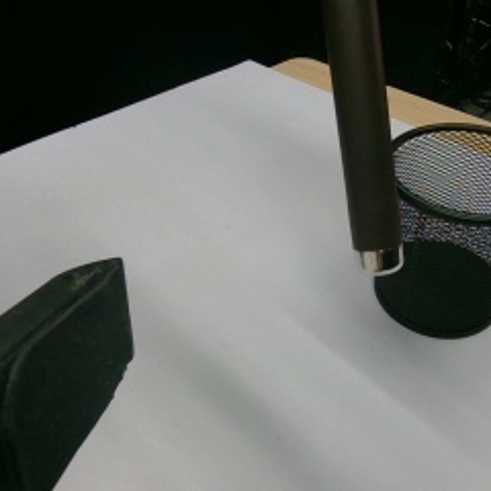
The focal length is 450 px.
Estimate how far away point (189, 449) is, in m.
0.226
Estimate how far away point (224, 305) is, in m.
0.293
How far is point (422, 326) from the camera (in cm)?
26.9
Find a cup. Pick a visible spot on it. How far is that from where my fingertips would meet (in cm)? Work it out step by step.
Where the fingertips would meet: pixel (341, 270), depth ≈ 11.2 cm
Cup: pixel (479, 183), depth ≈ 27.7 cm
Forward = object depth - fingertip depth = 27.7 - 11.2 = 16.5 cm
Right of the fingertips ≈ 10.0 cm
Down from the fingertips ≈ -4.5 cm
Straight-line distance = √(forward² + right² + down²) = √(16.5² + 10.0² + (-4.5)²) = 19.8 cm
